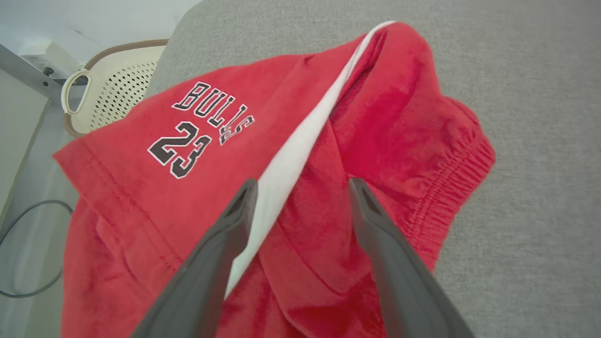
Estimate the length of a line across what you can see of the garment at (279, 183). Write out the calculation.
Physical span ≈ 20.3 cm
Edges: (80, 192), (485, 175)
Span in pixels = sqrt((485 - 80)^2 + (192 - 175)^2) = 405 px
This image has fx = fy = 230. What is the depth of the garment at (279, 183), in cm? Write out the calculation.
Distance = focal length * physical span / span in pixels = 230 * 20.3 / 405 = 11.5 cm
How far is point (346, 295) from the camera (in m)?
0.093
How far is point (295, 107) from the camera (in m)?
0.125
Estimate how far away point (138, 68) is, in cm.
50.6
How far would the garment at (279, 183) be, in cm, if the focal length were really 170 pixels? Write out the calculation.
Distance = focal length * physical span / span in pixels = 170 * 20.3 / 405 = 8.5 cm
